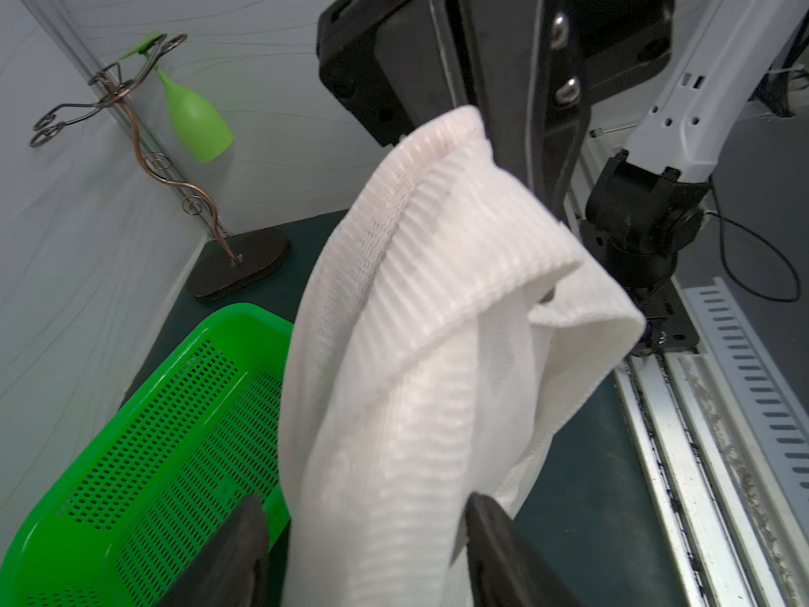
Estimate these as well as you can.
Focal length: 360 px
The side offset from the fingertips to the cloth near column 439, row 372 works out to 0.5 in right.
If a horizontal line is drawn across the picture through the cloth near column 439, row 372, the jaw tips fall below it.
